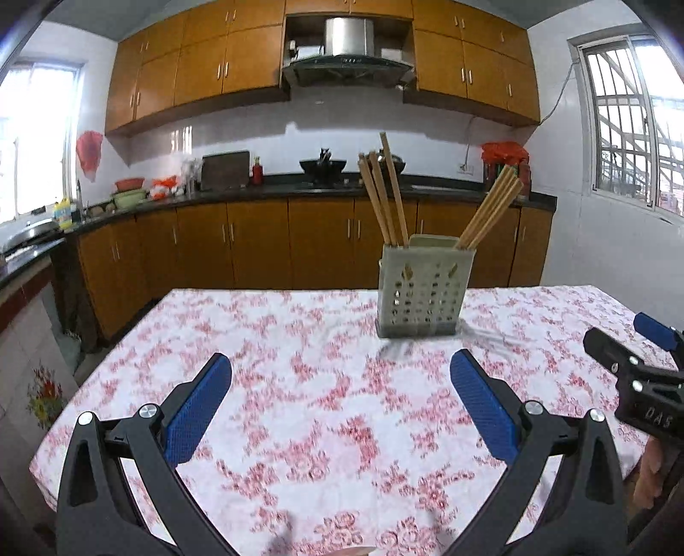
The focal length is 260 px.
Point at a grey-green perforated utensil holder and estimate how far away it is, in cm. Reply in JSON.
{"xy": [423, 276], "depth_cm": 34.9}
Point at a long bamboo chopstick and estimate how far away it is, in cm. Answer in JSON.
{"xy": [364, 168], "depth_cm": 26.3}
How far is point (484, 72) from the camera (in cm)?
127.6
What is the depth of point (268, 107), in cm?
169.8
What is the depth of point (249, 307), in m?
0.465
